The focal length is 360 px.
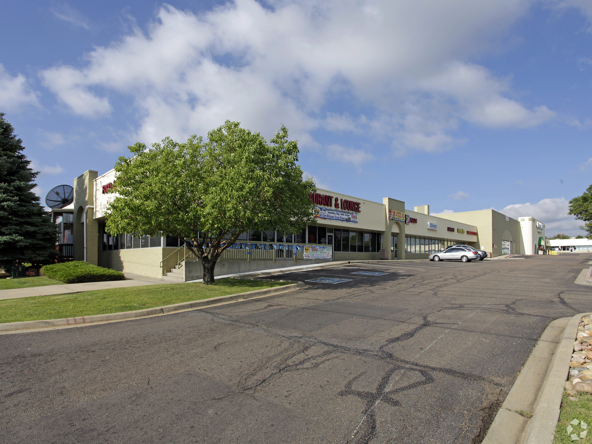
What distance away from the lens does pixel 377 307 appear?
959 centimetres

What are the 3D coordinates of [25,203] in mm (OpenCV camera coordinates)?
(-16437, -1106, 21828)

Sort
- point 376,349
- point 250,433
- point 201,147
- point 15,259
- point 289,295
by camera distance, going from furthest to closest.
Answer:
point 15,259 → point 201,147 → point 289,295 → point 376,349 → point 250,433

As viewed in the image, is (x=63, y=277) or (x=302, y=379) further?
(x=63, y=277)

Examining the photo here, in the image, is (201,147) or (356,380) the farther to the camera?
(201,147)

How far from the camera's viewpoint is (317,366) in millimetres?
5219

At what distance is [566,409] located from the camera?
142 inches

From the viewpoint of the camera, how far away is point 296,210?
14.9 metres

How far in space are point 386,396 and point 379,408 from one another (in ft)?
1.06

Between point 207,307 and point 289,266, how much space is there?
14.3m

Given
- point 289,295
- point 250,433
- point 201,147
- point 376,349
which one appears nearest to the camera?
point 250,433

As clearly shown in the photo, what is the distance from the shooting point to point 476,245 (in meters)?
61.4

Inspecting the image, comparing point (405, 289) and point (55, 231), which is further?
point (55, 231)

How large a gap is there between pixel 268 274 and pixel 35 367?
1432cm

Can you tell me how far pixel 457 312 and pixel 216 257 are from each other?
32.1 feet

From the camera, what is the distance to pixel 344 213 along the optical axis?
98.7 ft

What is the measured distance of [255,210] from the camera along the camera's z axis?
13133 millimetres

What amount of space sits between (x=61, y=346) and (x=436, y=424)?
606cm

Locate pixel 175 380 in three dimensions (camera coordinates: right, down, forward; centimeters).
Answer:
(-158, 208, 472)

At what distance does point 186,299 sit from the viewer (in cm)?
1049

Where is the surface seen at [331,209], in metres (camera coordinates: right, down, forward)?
(2.78, -0.96, 28.42)

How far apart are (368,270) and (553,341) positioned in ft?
49.3

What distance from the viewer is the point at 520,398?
13.7 ft
